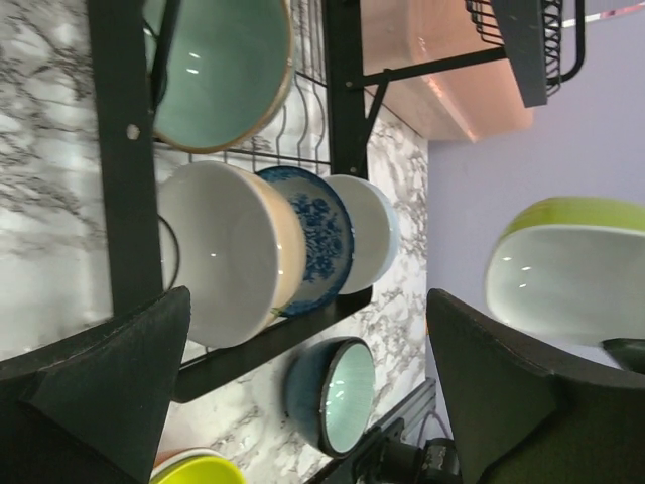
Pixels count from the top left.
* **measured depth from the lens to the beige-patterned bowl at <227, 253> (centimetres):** 27.6
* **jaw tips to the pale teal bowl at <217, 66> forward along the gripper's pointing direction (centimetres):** 18.4
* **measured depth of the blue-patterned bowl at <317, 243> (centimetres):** 34.3
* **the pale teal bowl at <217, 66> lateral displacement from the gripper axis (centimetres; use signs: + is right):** -6.7
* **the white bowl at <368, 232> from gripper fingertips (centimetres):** 23.5
